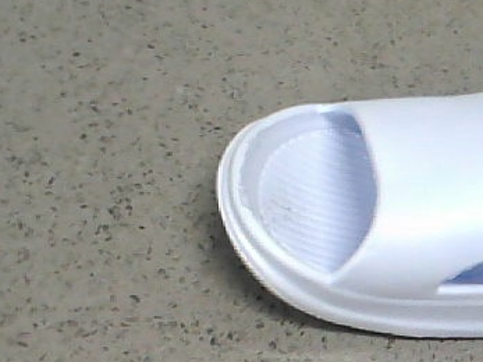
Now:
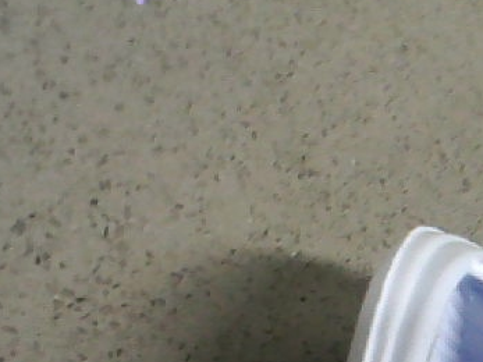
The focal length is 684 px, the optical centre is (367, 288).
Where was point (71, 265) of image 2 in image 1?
[210, 111]
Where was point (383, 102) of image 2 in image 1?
[445, 22]
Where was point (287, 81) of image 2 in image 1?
[361, 12]
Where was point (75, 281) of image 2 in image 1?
[213, 119]
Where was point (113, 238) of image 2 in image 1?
[236, 99]
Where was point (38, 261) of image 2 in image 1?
[190, 107]
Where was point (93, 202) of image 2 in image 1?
[223, 80]
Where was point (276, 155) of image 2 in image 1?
[352, 55]
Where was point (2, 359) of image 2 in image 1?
[170, 154]
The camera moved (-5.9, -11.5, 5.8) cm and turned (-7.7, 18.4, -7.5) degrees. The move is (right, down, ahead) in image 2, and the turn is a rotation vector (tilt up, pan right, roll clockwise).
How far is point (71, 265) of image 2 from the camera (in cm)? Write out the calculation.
Match in image 1: (210, 111)
Lens distortion: small
Without the rotation = (210, 111) rotated by (7.7, -18.4, 7.5) degrees = (-27, -64)
Parallax in y = -64 - 265 = -329 px
Pixels from centre = -64 - 288 = -352 px
Depth = (focal length · move down - pixels from centre · move ahead) / parallax = (684 · (-11.5) - (-352) · 5.8) / (-329) = (-7866 - (-2041.6)) / (-329) = -5824.4 / (-329) = 17.7 cm
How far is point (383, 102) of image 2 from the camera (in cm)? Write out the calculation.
Match in image 1: (445, 22)
Lens distortion: small
Without the rotation = (445, 22) rotated by (7.7, -18.4, 7.5) degrees = (265, -94)
Parallax in y = -94 - 102 = -196 px
Pixels from centre = -94 - 288 = -382 px
Depth = (focal length · move down - pixels from centre · move ahead) / parallax = (684 · (-11.5) - (-382) · 5.8) / (-196) = (-7866 - (-2215.6)) / (-196) = -5650.4 / (-196) = 28.8 cm
